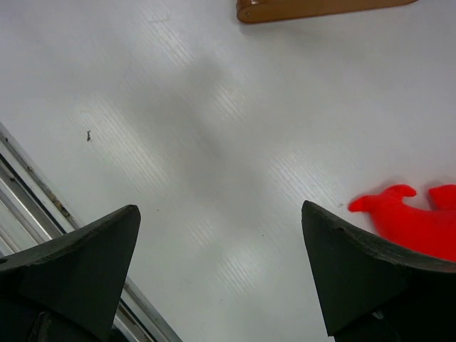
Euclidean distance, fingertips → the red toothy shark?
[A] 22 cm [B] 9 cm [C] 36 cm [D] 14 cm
[A]
